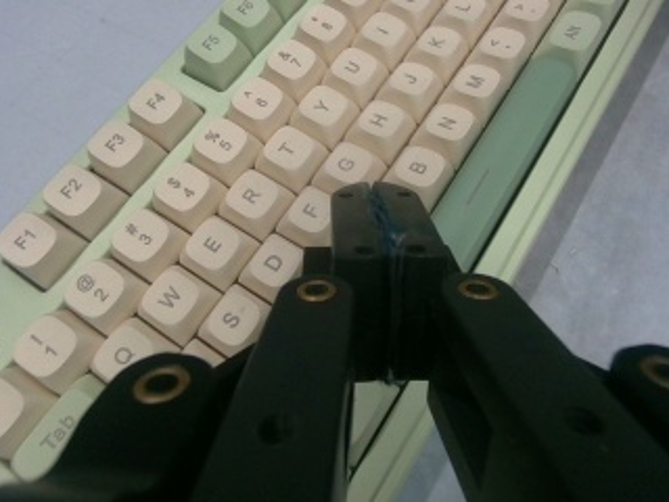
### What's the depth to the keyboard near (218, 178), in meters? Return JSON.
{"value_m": 0.143}

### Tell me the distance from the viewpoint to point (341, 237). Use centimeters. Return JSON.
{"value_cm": 9.1}

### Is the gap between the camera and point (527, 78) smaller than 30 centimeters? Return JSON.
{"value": true}

